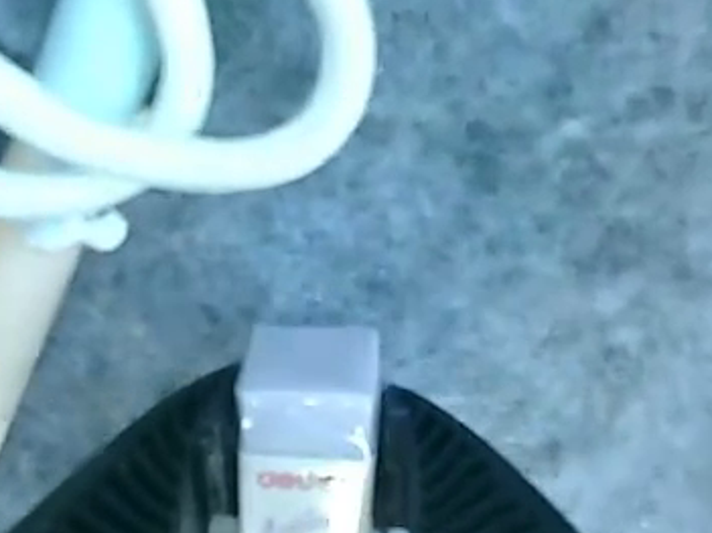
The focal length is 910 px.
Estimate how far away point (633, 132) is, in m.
0.11
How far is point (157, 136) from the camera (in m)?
0.10
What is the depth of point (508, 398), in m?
0.13
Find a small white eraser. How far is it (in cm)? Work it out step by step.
Pixel: (305, 519)
Opposite edges: (238, 519), (370, 519)
Size in pixels = 370 - 238 = 132 px
Real size ≈ 1.7 cm
Depth = focal length * real size / size in pixels = 910 * 1.7 / 132 = 11.7 cm
